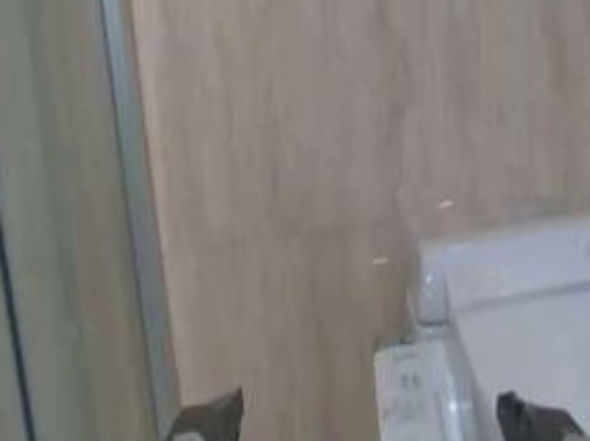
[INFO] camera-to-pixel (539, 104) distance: 0.974 meters
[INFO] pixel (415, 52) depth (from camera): 0.971 meters
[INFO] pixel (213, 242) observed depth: 1.041 meters
